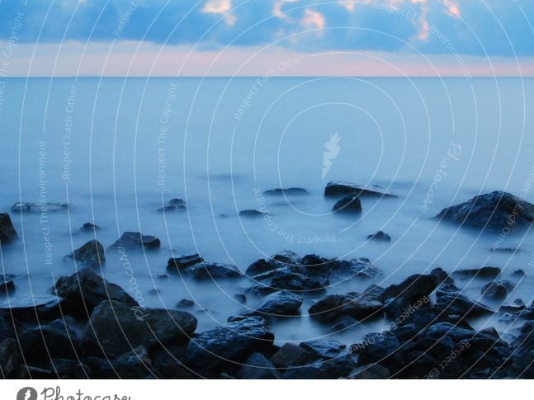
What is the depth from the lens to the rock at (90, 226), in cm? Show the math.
Edges: (80, 227), (100, 228)
True size across the line of sight: about 29.7 cm
Size in pixels = sqrt((100 - 80)^2 + (228 - 227)^2) = 20 px
Focal length: about 860 px
Distance from the camera = focal length * true size / size in pixels = 860 * 29.7 / 20 = 1277.1 cm
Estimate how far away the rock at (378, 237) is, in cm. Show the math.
Edges: (367, 236), (391, 238)
True size across the line of sight: about 35.8 cm
Size in pixels = sqrt((391 - 367)^2 + (238 - 236)^2) = 24 px
Distance from the camera = focal length * true size / size in pixels = 860 * 35.8 / 24 = 1282.8 cm
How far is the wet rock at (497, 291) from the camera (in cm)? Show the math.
Edges: (481, 290), (512, 290)
True size across the line of sight: about 37.4 cm
Size in pixels = 512 - 481 = 31 px
Distance from the camera = focal length * true size / size in pixels = 860 * 37.4 / 31 = 1037.5 cm
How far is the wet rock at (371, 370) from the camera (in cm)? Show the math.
Edges: (350, 374), (390, 374)
True size across the line of sight: about 37.1 cm
Size in pixels = 390 - 350 = 40 px
Distance from the camera = focal length * true size / size in pixels = 860 * 37.1 / 40 = 797.6 cm
